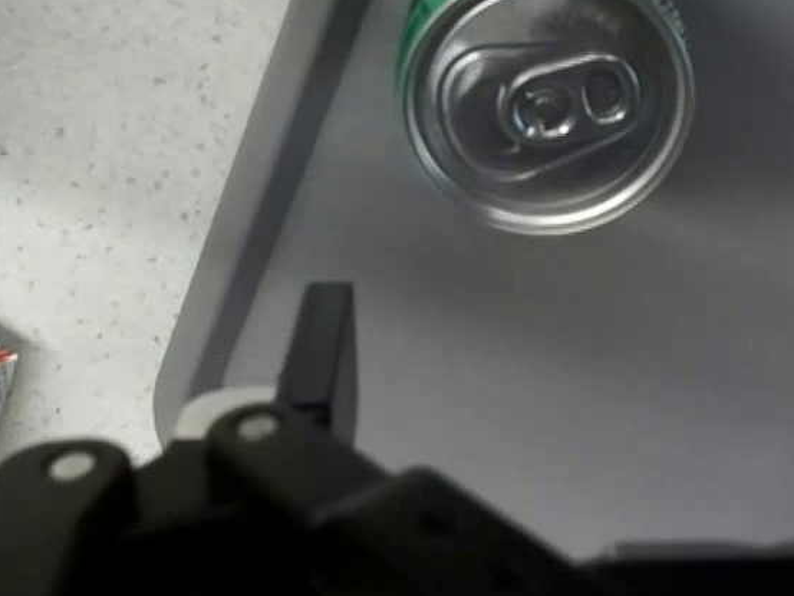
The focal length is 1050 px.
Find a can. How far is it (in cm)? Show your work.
Pixel: (542, 49)
Opposite edges: (400, 92), (671, 1)
Span in the image = sqrt((671 - 400)**2 + (92 - 1)**2) = 286 px
Actual span ~ 5.1 cm
Distance from the camera = focal length * actual span / span in the image = 1050 * 5.1 / 286 = 18.7 cm
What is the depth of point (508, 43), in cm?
18.8
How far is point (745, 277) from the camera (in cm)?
32.9
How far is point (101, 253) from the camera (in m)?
0.338
